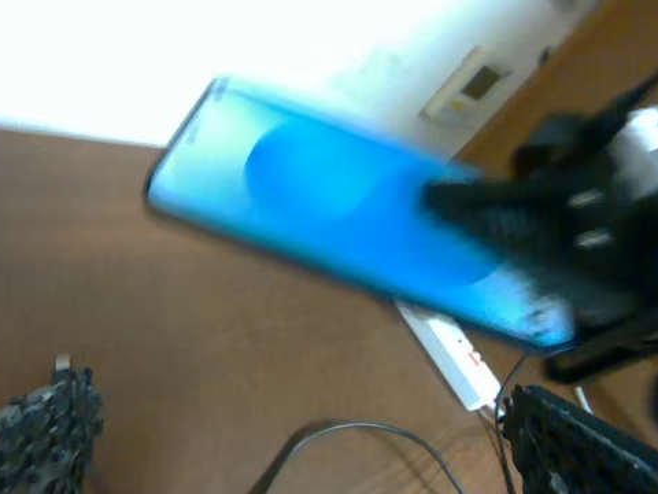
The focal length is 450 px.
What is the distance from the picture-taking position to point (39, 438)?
0.254 feet

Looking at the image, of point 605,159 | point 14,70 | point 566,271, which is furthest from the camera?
point 14,70

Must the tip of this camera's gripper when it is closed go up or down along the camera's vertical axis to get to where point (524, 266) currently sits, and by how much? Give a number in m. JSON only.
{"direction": "up", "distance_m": 0.026}

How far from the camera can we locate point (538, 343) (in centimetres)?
18.2

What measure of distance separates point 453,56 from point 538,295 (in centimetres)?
55.6

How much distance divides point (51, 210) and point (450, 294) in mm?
331

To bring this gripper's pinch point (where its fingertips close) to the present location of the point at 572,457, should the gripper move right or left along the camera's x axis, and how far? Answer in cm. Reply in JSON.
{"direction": "right", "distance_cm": 4.7}

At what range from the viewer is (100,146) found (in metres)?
0.440

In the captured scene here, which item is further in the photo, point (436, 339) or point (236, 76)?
point (436, 339)

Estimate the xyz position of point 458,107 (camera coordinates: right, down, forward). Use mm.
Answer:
(219, -236, 763)

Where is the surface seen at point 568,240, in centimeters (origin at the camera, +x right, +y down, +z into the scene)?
(9.7, -0.2, 18.5)

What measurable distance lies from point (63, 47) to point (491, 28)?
1.809 feet

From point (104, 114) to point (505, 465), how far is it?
20.85 inches

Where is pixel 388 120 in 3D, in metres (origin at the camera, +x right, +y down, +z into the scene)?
(0.089, -0.192, 0.680)

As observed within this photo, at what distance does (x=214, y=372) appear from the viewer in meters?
0.342

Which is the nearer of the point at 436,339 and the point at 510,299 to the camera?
the point at 510,299

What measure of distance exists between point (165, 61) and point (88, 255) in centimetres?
19.1

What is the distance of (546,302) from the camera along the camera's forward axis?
0.581 ft

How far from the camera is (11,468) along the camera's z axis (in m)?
0.069

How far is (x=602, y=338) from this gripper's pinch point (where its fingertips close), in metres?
0.139

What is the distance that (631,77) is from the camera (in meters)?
0.722

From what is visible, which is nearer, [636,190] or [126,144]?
[636,190]

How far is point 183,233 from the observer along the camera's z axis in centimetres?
42.3

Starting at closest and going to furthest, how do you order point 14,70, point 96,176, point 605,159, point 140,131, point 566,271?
point 566,271
point 605,159
point 14,70
point 96,176
point 140,131

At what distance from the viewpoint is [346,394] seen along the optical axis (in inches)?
15.99

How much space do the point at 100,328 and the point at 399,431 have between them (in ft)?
0.900

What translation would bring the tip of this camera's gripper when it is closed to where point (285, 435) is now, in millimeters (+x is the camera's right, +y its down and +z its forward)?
(-29, 111, 246)
